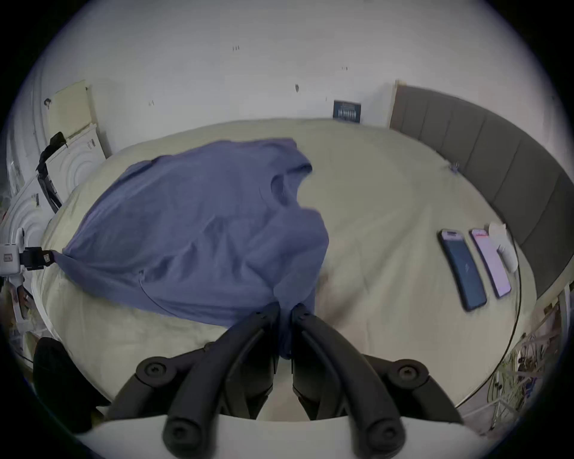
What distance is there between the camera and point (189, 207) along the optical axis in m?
0.244

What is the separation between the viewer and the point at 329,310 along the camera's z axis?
159 millimetres

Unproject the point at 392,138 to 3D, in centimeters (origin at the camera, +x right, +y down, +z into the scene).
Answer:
(44.7, -38.6, 56.1)

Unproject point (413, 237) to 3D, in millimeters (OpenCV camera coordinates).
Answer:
(197, 11, 217)

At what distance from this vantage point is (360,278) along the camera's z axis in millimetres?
182

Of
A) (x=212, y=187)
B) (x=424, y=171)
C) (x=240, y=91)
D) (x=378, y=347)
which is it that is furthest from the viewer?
(x=240, y=91)

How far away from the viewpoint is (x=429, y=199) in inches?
10.98

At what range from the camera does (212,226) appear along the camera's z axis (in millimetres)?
221

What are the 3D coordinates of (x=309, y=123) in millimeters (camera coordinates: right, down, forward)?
(102, -481, 670)

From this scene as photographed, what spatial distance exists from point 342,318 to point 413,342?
93 mm

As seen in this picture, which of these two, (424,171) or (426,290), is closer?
(426,290)

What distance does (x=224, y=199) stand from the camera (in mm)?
249

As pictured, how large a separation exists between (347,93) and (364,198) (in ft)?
2.990

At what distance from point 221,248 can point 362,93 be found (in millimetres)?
1133

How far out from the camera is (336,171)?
34.0 centimetres

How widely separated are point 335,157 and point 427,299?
0.367m

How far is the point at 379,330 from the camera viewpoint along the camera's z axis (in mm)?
139

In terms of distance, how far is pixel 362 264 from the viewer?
0.194 m

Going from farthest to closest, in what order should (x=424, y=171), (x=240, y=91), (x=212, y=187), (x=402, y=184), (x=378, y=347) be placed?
1. (x=240, y=91)
2. (x=424, y=171)
3. (x=402, y=184)
4. (x=212, y=187)
5. (x=378, y=347)

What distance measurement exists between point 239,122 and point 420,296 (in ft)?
3.306

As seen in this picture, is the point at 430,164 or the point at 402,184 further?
the point at 430,164

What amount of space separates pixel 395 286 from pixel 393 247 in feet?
0.197

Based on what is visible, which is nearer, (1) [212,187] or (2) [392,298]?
(2) [392,298]
